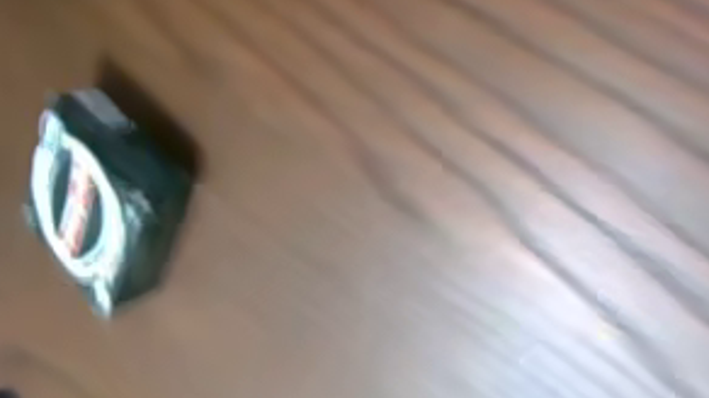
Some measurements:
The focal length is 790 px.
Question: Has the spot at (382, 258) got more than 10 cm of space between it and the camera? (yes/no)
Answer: Yes.

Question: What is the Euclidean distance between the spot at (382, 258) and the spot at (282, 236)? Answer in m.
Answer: roughly 0.041 m

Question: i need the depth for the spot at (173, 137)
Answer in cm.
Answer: Estimated at 29.0 cm.

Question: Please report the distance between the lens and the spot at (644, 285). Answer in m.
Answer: I'd estimate 0.192 m.

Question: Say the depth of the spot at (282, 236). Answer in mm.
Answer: 267 mm.

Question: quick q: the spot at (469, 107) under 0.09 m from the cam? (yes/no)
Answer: No.

